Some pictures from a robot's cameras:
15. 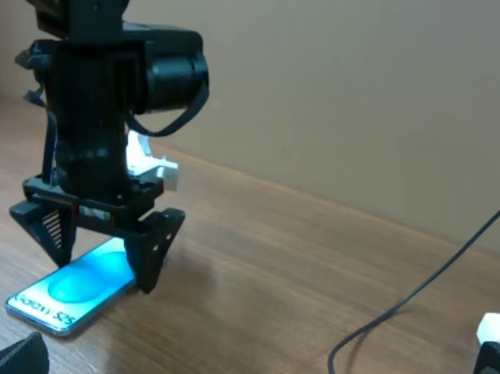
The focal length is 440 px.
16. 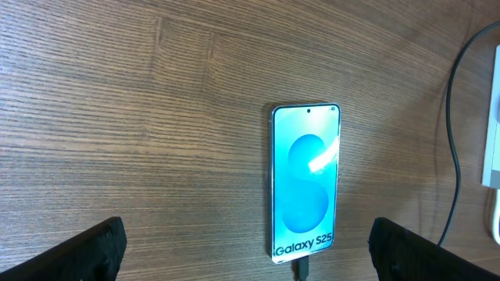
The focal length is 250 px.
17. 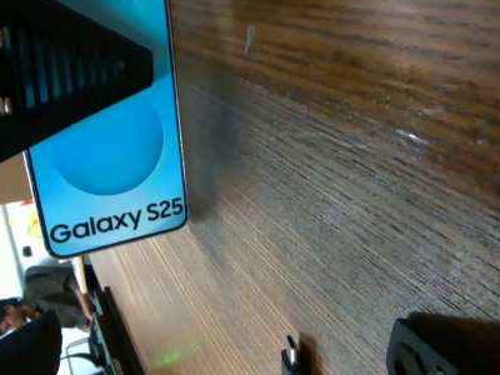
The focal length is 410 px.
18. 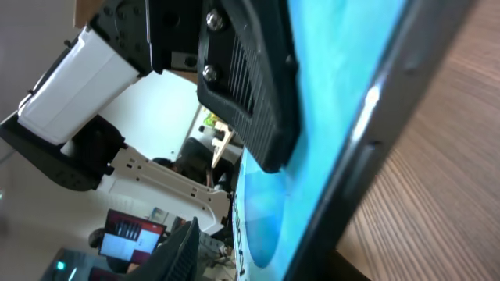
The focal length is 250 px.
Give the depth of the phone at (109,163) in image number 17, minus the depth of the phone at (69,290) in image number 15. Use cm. -21.0 cm
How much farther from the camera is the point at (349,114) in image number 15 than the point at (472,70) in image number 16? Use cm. 28.6 cm
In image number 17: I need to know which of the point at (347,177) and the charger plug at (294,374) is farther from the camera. The charger plug at (294,374)
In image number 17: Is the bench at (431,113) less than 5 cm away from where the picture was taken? No
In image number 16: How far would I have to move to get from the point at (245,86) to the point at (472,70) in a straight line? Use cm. 31.5 cm
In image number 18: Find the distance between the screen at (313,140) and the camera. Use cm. 4.8 cm
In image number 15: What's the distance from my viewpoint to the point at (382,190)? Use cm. 61.2 cm
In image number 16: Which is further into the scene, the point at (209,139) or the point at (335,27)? The point at (335,27)
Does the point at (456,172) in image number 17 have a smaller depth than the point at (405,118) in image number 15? Yes
